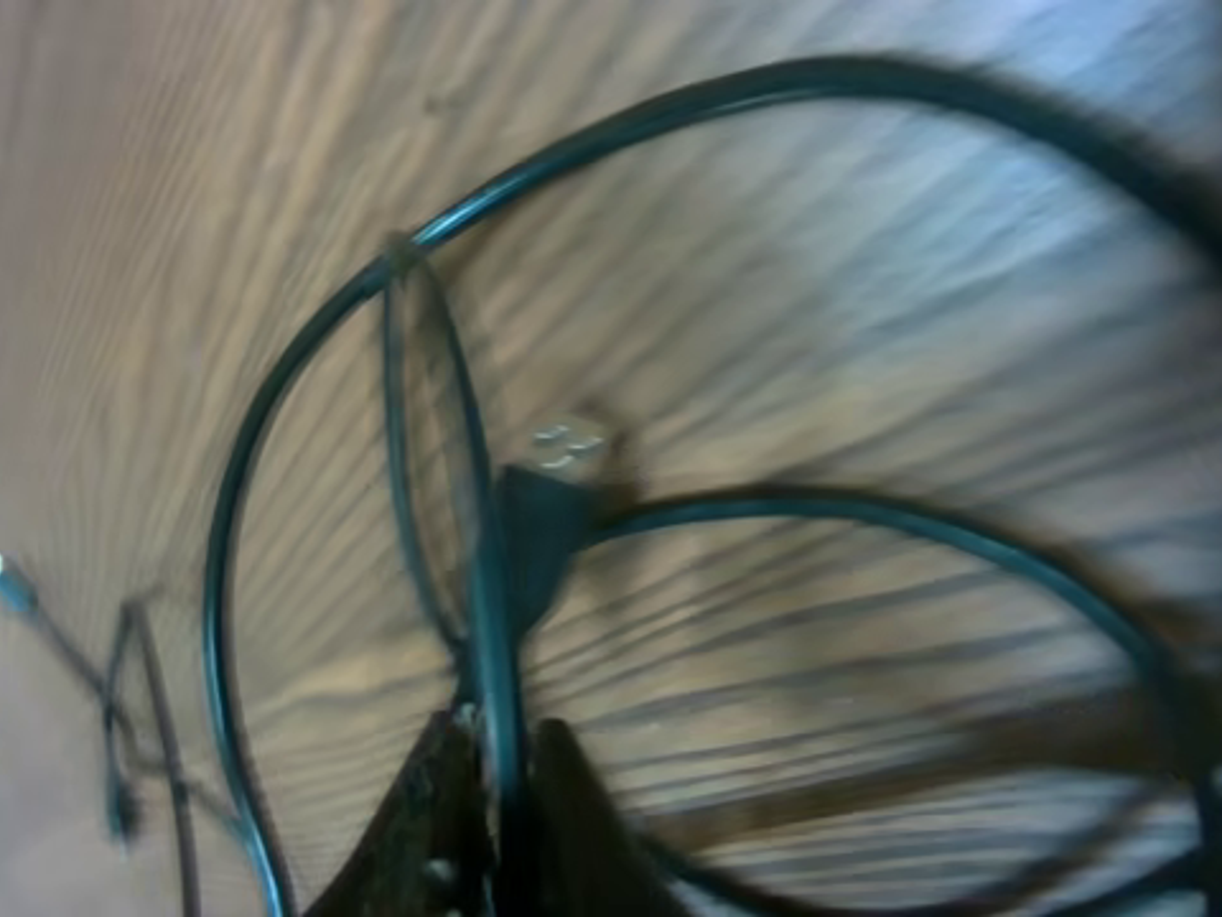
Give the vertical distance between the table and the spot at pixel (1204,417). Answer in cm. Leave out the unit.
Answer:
0.0
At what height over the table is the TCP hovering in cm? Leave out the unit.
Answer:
5.9
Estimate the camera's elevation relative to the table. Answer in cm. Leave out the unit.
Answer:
11.6
